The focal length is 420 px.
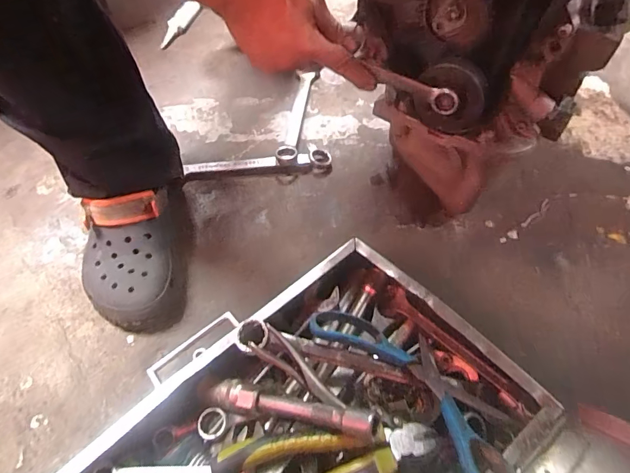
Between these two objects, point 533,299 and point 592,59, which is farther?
point 533,299

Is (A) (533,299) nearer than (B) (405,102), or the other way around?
(B) (405,102)

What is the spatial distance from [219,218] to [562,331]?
1.537ft

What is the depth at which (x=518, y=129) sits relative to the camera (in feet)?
1.521

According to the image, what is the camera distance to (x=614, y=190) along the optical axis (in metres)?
0.632

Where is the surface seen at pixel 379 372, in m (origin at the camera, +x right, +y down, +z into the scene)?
(0.059, 0.123, 0.381)

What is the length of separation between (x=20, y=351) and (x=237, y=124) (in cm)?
45.3

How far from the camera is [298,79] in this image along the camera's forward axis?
796 mm

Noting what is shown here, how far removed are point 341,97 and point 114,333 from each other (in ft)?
1.751

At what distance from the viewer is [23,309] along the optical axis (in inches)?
20.56

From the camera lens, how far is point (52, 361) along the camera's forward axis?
0.484 m

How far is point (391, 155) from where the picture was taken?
668 mm

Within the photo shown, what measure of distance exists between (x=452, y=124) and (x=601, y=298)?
307mm

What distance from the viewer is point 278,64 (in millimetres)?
394

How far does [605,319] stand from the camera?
513 millimetres

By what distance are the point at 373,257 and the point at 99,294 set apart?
316 millimetres

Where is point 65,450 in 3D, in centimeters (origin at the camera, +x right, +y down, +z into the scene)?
(-25.4, 21.8, 42.9)

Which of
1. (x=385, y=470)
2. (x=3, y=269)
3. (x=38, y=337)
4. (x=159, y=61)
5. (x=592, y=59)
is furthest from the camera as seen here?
(x=159, y=61)

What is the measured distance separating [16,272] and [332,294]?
0.432 m

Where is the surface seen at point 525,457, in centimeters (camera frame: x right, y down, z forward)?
(16.4, 17.2, 32.9)

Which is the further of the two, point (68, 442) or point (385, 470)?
point (68, 442)

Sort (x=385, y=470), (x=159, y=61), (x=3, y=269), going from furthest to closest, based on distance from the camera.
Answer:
(x=159, y=61) → (x=3, y=269) → (x=385, y=470)

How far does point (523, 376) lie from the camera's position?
368mm
